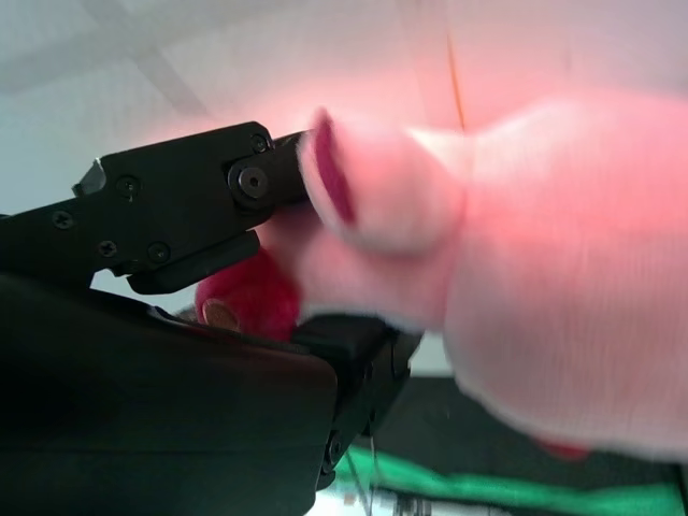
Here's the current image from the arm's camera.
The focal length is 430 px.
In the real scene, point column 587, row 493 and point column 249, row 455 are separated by 68.9 centimeters, point to point.
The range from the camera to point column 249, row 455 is 7.1 centimeters.
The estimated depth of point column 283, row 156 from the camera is 8.7 centimeters.
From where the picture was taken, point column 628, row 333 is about 8.0 centimeters away.
